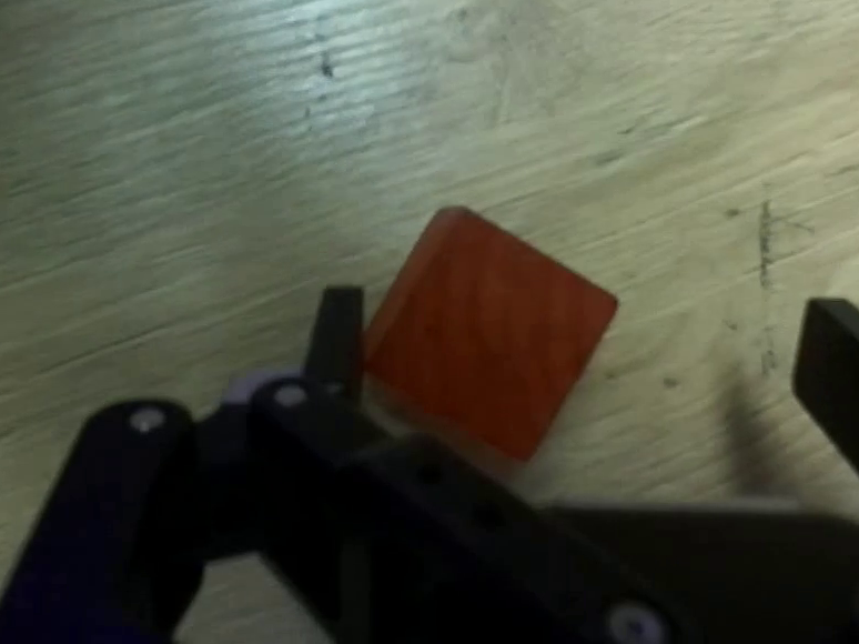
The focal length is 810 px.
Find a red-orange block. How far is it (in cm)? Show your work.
Pixel: (487, 325)
Edges: (435, 418), (533, 248)
Size in pixels = √((533 − 435)² + (418 − 248)²) = 196 px
Actual size ≈ 4.1 cm
Depth = focal length × actual size ÷ size in pixels = 810 × 4.1 ÷ 196 = 16.9 cm
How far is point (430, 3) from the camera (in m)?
0.203
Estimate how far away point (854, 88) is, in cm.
21.3
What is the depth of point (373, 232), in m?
0.202
